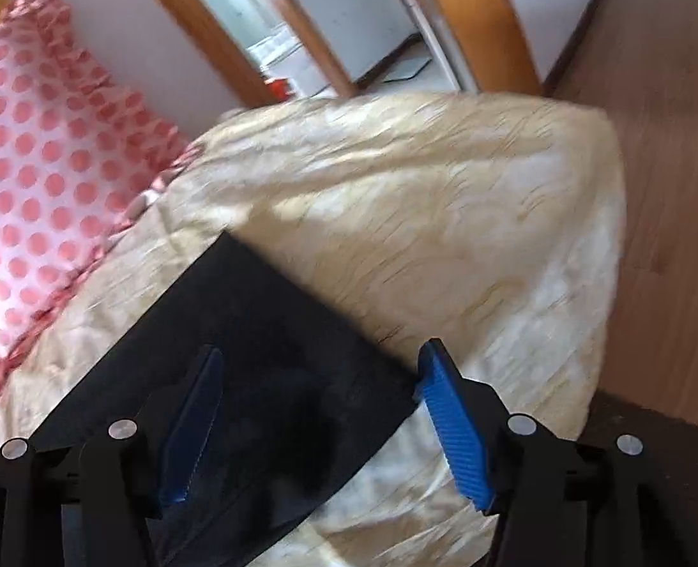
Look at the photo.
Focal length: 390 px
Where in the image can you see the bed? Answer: [449, 217]
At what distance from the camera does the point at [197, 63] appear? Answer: 57.3 cm.
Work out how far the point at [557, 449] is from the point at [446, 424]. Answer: 3.2 cm.
